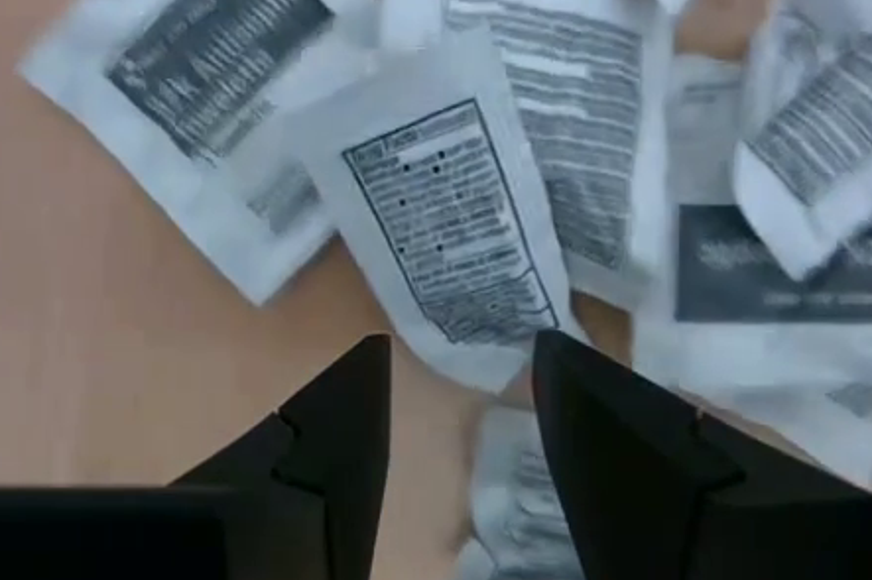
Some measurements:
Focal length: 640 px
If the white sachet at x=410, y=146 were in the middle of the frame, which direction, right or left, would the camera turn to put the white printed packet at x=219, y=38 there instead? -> left
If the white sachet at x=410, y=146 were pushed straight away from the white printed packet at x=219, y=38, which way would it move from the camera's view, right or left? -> right
